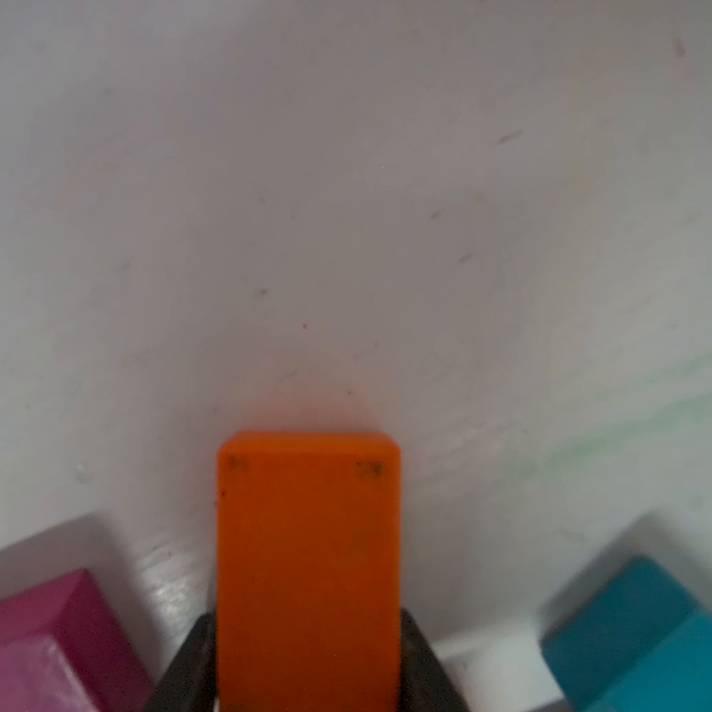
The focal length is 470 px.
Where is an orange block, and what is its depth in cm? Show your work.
Position in the image: (307, 490)
Opposite edges: (217, 610), (399, 612)
Apparent span = √((399 − 217)² + (612 − 610)²) = 182 px
Actual span ≈ 2.9 cm
Distance = focal length × actual span ÷ apparent span = 470 × 2.9 ÷ 182 = 7.5 cm
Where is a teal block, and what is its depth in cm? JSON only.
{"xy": [663, 680], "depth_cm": 8.1}
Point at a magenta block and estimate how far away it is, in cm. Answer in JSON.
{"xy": [36, 686], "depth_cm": 8.1}
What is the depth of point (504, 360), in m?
0.08
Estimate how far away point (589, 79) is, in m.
0.07
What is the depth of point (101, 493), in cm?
8.9
